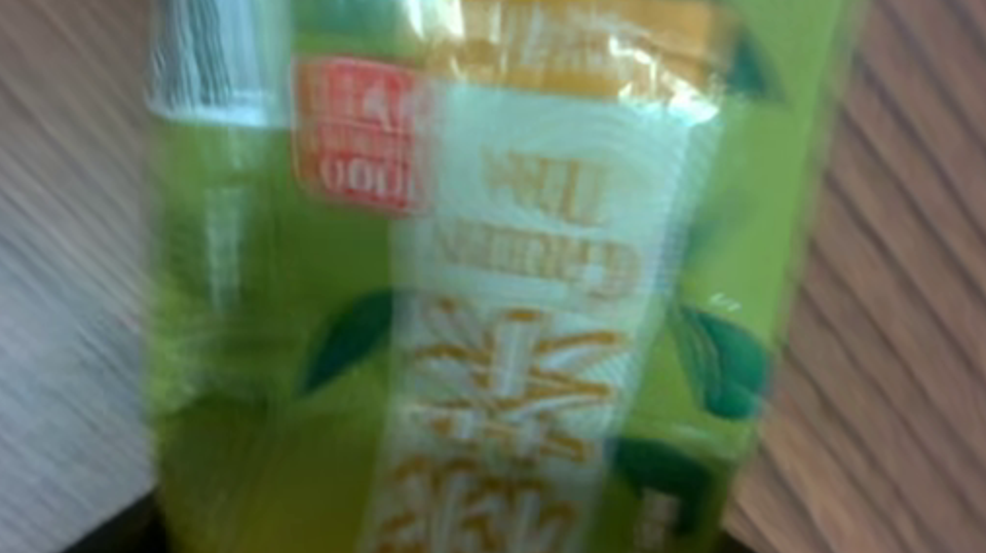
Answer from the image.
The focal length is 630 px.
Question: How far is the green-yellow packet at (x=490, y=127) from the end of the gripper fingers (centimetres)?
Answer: My estimate: 5.9 centimetres.

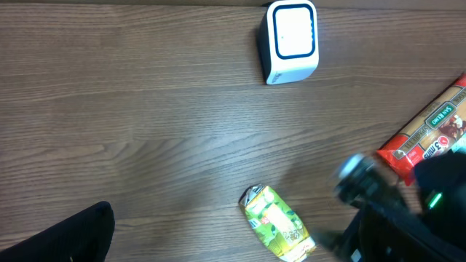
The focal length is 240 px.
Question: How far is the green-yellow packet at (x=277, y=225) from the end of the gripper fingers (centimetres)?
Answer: My estimate: 29.4 centimetres.

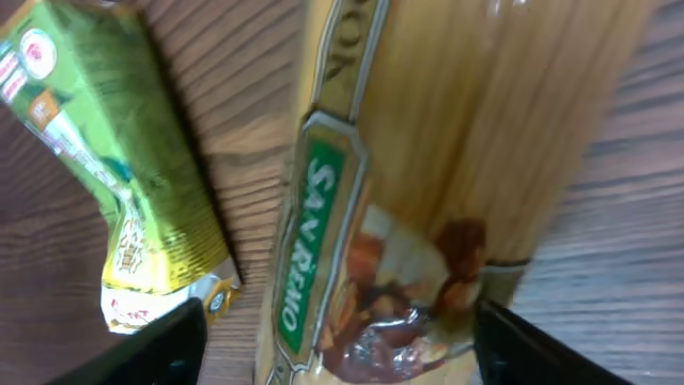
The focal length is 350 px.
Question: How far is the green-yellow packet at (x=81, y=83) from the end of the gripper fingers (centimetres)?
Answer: My estimate: 11.5 centimetres.

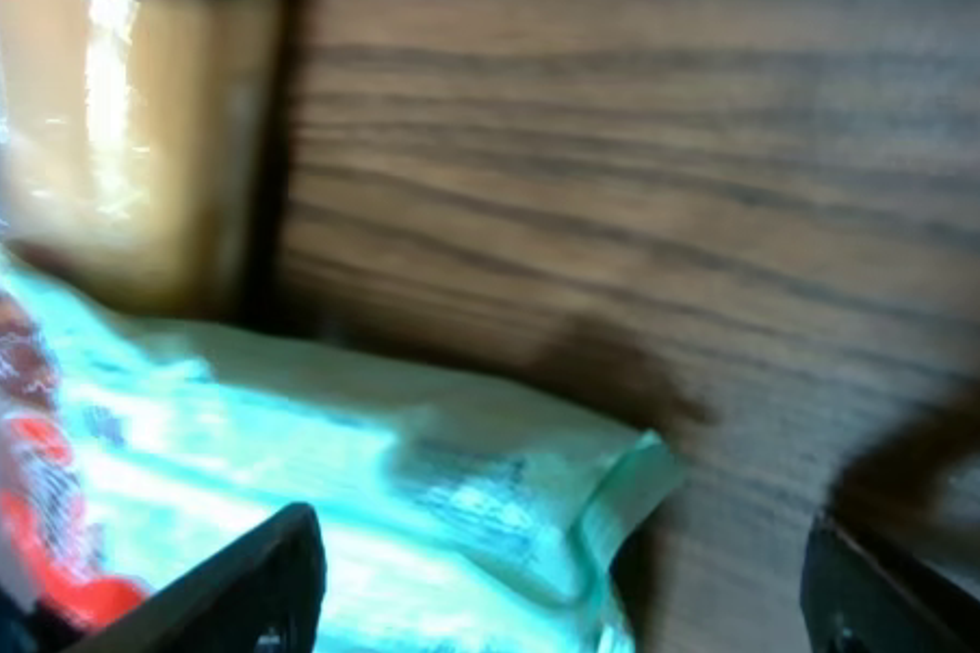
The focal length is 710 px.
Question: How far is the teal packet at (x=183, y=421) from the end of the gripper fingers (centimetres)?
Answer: My estimate: 7.6 centimetres.

